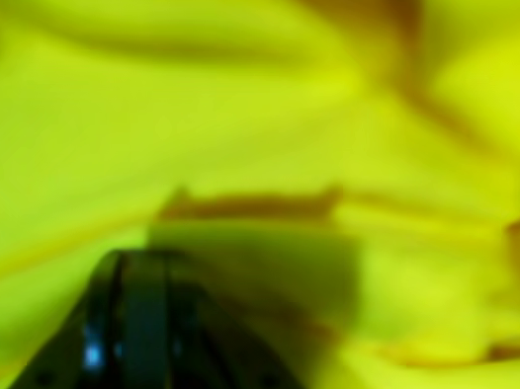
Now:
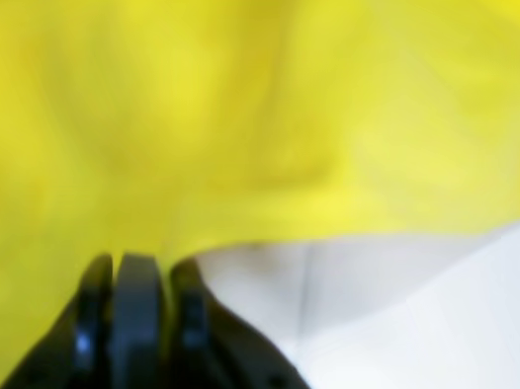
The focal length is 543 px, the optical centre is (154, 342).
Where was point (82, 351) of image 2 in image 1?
on the gripper
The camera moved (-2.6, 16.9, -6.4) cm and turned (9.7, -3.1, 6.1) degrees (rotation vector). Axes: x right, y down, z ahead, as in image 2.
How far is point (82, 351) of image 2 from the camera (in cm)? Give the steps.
Match in image 1: it moves with the camera, so can't triangulate
Depth by eye ≈ 9.2 cm
